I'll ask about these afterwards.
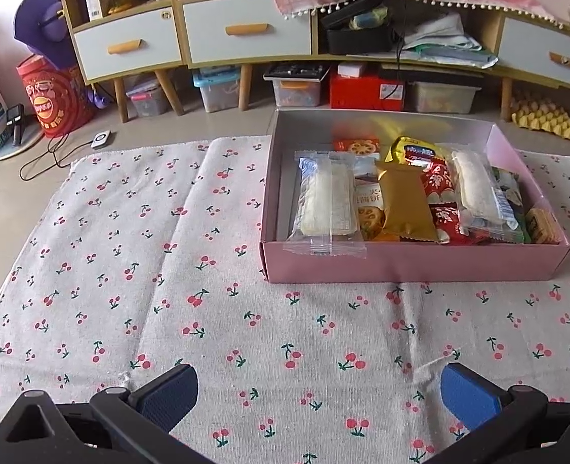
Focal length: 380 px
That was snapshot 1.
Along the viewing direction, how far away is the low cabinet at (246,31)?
~96.6 centimetres
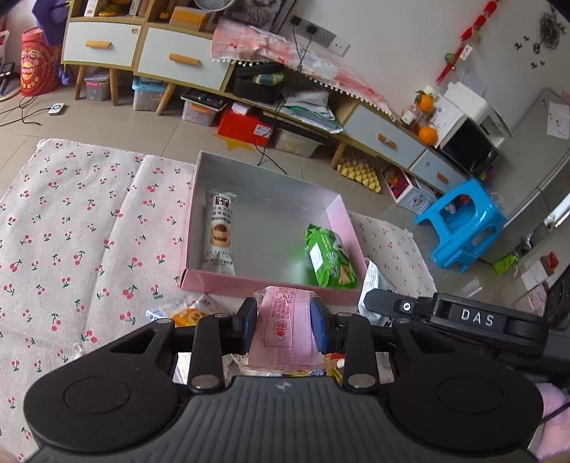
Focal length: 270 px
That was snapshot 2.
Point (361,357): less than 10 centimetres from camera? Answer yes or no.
yes
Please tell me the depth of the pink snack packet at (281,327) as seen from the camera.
~13.5 centimetres
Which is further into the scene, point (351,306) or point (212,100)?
point (212,100)
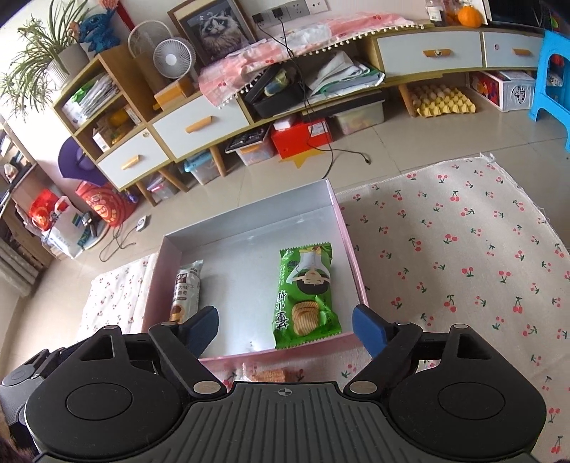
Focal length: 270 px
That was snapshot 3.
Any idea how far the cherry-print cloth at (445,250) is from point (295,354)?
~19.0 centimetres
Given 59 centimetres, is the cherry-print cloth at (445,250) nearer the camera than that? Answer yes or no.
yes
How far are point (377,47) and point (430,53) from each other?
~21.7 centimetres
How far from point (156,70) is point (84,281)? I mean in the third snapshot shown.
~122.0 centimetres
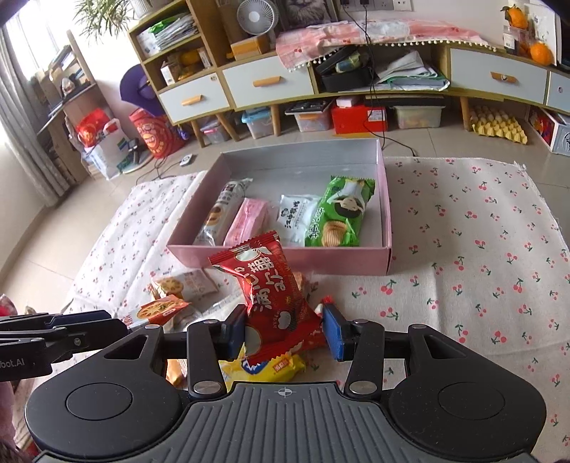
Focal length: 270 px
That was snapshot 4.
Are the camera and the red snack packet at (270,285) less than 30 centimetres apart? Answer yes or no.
yes
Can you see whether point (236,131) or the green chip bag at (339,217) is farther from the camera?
point (236,131)
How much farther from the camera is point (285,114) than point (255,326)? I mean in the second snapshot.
~86.0 centimetres
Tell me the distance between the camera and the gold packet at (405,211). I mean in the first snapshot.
~25.5 centimetres
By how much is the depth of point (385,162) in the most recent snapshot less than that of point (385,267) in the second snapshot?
10.0 centimetres
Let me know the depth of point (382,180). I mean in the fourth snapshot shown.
~30.0 centimetres
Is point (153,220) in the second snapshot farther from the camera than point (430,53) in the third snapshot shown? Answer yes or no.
no
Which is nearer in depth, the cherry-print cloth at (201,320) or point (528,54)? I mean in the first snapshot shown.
the cherry-print cloth at (201,320)
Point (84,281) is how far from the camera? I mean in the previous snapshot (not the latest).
~123.8 centimetres
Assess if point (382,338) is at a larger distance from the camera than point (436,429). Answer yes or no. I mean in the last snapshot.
yes
